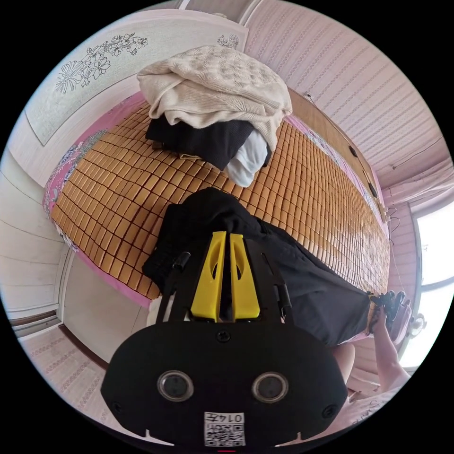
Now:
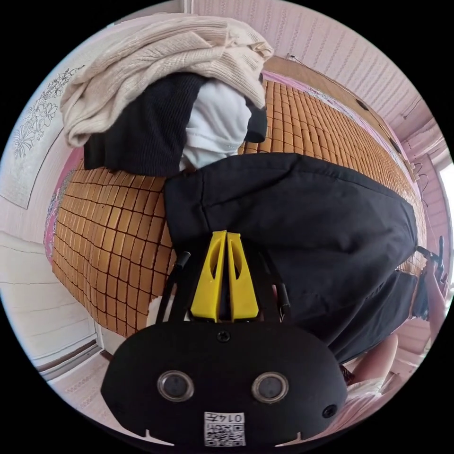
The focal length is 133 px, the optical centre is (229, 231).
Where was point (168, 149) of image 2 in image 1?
[227, 156]
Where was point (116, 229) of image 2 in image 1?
[151, 191]
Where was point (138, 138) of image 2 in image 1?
[215, 144]
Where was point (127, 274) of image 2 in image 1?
[152, 225]
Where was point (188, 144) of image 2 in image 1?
[235, 157]
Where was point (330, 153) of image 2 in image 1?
[306, 184]
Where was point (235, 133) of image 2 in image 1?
[258, 161]
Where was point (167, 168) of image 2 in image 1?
[222, 165]
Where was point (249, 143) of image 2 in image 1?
hidden
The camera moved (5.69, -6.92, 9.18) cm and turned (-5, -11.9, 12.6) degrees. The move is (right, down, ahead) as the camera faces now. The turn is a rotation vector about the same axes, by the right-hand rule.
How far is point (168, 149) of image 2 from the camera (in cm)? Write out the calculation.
Match in image 1: (227, 156)
Lens distortion: too large to triangulate
Depth by eye ≈ 8.8 cm
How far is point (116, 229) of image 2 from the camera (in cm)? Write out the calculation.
Match in image 1: (151, 191)
Lens distortion: too large to triangulate
Depth by eye ≈ 16.7 cm
